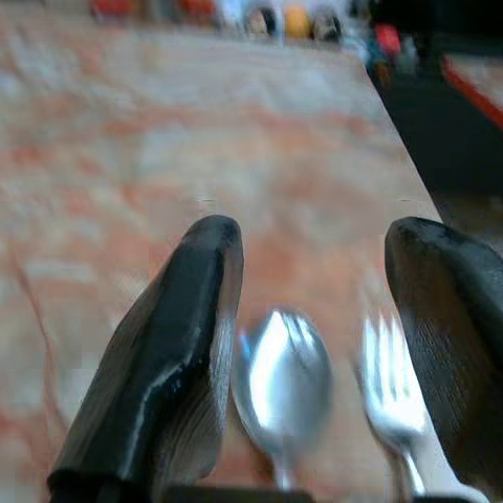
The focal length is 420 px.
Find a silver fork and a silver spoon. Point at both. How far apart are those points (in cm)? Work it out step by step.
Silver fork: pixel (391, 394), depth ≈ 17.1 cm
Silver spoon: pixel (281, 383), depth ≈ 15.7 cm
Difference in the image plane ≈ 4.7 cm
Depth difference = 17.1 − 15.7 = 1.4 cm
Distance = √(difference in the image plane² + depth difference²) = √(4.7² + 1.4²) = 4.9 cm
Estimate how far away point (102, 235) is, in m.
0.242
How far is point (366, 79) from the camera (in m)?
0.524
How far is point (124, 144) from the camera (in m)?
0.333
